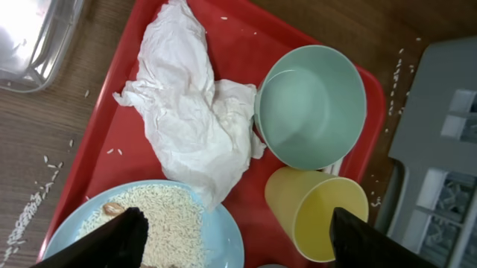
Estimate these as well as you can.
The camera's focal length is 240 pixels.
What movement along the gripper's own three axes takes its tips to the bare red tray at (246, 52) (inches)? right by 0.3, up by 1.5, forward by 7.8
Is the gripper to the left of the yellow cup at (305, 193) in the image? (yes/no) Yes.
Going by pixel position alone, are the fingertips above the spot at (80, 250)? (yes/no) Yes.
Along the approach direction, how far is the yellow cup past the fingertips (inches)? 3.4
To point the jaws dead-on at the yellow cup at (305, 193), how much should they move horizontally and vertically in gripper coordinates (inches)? right by 2.2, down by 2.3
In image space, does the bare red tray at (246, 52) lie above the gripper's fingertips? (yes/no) Yes.
